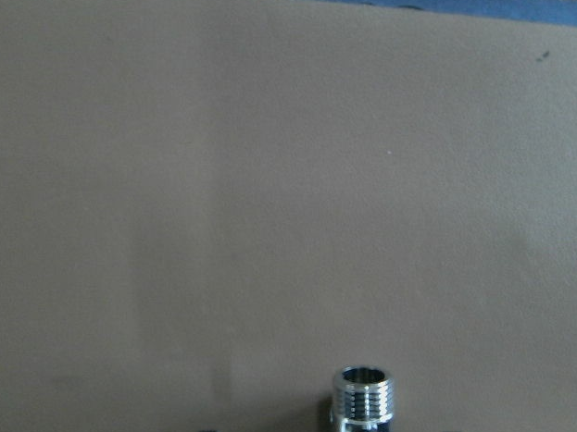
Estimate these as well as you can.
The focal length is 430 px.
distance from camera to the spot at pixel (x=156, y=178) ... 17.3 centimeters
the spot at pixel (x=119, y=425) observed depth ... 17.9 centimeters
the spot at pixel (x=453, y=328) range from camera ... 17.0 centimeters
3D dist the spot at pixel (x=34, y=60) to the spot at pixel (x=34, y=14) ... 1.9 centimeters
